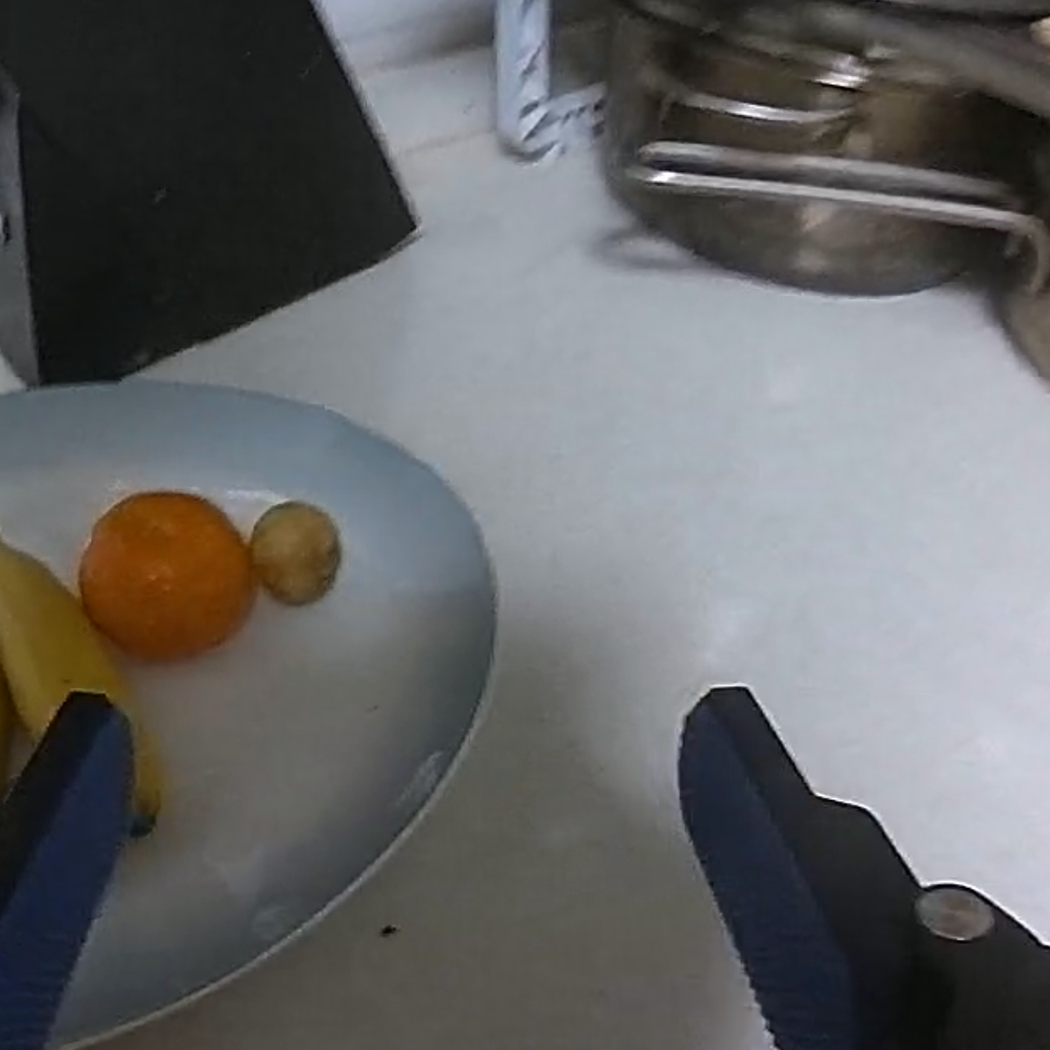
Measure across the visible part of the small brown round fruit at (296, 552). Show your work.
Physical span ~ 2.8 cm
Endpoints: (286, 503), (307, 604)
Span in the image = sqrt((307 - 286)**2 + (604 - 503)**2) = 103 px
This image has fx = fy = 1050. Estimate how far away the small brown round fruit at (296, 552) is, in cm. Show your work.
Distance = focal length * physical span / span in the image = 1050 * 2.8 / 103 = 28.5 cm
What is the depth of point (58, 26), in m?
0.29
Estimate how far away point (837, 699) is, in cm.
25.7
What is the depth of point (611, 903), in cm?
21.9
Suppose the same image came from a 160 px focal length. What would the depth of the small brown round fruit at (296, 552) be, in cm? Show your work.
Distance = focal length * physical span / span in the image = 160 * 2.8 / 103 = 4.3 cm
